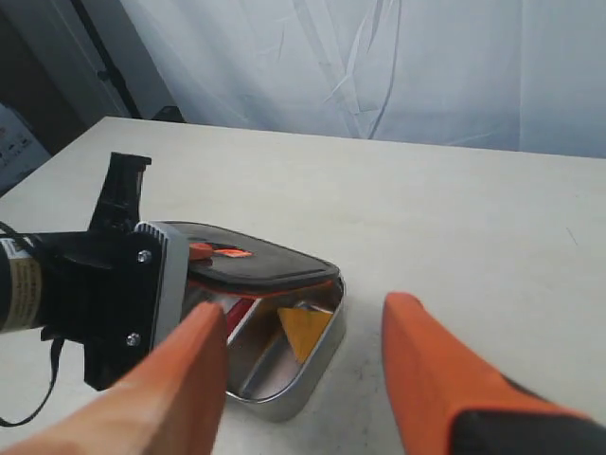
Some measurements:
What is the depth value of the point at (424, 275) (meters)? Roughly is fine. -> 0.50
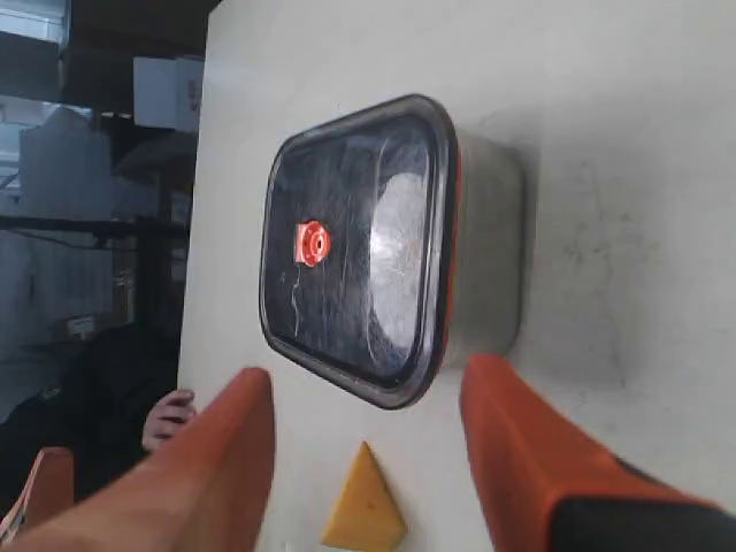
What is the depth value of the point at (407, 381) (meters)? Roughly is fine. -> 0.26
